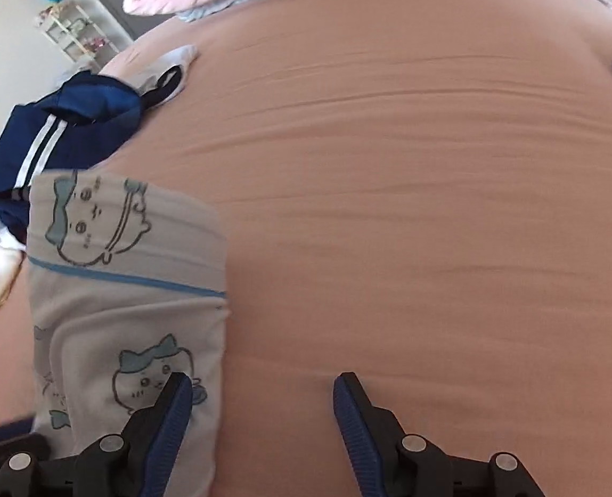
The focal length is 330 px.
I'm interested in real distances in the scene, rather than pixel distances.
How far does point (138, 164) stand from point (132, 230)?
237mm

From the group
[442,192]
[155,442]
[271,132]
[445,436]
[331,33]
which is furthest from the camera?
[331,33]

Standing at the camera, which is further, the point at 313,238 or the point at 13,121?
the point at 13,121

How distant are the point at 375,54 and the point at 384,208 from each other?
20.0 cm

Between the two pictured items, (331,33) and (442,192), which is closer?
(442,192)

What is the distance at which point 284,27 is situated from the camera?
407mm

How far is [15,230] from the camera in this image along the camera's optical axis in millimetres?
294

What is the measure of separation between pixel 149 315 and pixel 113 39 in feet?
9.455

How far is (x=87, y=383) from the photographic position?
9.8cm

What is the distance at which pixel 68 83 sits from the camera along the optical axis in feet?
1.046

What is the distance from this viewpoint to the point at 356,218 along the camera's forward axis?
0.578ft

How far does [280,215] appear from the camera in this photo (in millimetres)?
196

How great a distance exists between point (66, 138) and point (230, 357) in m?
0.362

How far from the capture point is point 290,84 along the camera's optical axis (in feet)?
0.944

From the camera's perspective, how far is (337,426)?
0.120m

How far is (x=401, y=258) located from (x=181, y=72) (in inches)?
15.31

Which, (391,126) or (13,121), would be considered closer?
(391,126)

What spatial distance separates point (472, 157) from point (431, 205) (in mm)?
48

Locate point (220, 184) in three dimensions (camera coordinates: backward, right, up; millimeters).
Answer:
(-234, -62, 49)

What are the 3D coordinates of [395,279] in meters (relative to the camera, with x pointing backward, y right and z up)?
(-0.149, 0.042, -0.014)

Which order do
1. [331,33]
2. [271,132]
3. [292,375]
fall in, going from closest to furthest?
1. [292,375]
2. [271,132]
3. [331,33]

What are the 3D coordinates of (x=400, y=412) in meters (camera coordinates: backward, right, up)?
(-0.115, 0.040, -0.064)

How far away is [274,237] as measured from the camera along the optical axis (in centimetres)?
18.8
